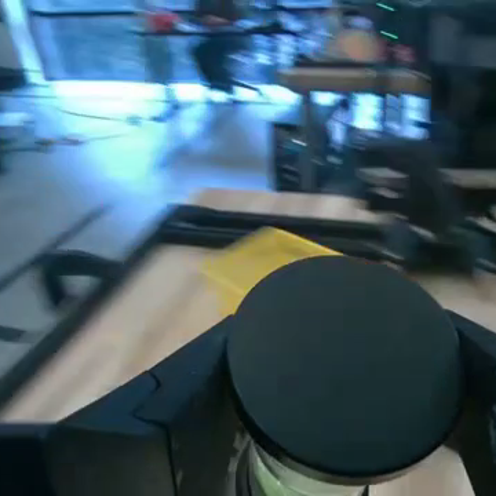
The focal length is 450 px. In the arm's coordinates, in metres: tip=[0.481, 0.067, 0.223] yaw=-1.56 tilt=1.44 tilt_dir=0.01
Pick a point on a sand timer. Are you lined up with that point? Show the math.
Sand timer: at (343, 372)
Going straight down, the gripper lands at: (343, 330)
Gap right in the picture ≈ -0.002 m
Gap up in the picture ≈ -0.026 m
Picture right, in the arm's axes = (cos(yaw), sin(yaw)) = (cos(-1.56), sin(-1.56)) = (0.011, -1.000)
Picture up, in the arm's axes = (-sin(yaw), cos(yaw)) = (1.000, 0.011)
Move = gap right × picture right + gap up × picture up = -0.002 × (0.011, -1.000) + (-0.026) × (1.000, 0.011) = (-0.026, 0.002) m
New position = tip + move = (0.481, 0.067) + (-0.026, 0.002) = (0.455, 0.069) m
Distance to move = √((-0.026)² + 0.002²) = 0.026 m
Lined up (within 0.02 m)? 0.026 ≥ 0.02, so no
